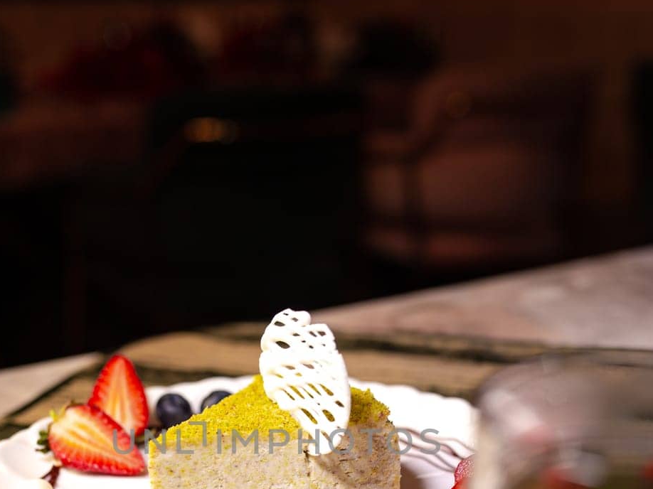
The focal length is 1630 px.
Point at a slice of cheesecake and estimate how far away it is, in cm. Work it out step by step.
Location: (267, 471)
Edges: (151, 482), (400, 458)
Span in the image = √((400 − 151)² + (482 − 458)²) = 250 px
True span ≈ 10.3 cm
Depth = focal length × true span ÷ span in the image = 1630 × 10.3 ÷ 250 = 67.2 cm
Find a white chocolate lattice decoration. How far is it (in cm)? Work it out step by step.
Location: (306, 374)
Edges: (280, 312), (334, 446)
Span in the image = √((334 − 280)² + (446 − 312)²) = 144 px
True span ≈ 5.8 cm
Depth = focal length × true span ÷ span in the image = 1630 × 5.8 ÷ 144 = 65.7 cm
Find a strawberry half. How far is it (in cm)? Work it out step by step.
Location: (91, 441)
Edges: (50, 424), (144, 464)
Span in the image = √((144 − 50)² + (464 − 424)²) = 102 px
True span ≈ 4.4 cm
Depth = focal length × true span ÷ span in the image = 1630 × 4.4 ÷ 102 = 70.3 cm
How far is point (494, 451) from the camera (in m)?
0.457
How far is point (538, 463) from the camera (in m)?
0.472
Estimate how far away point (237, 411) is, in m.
0.681
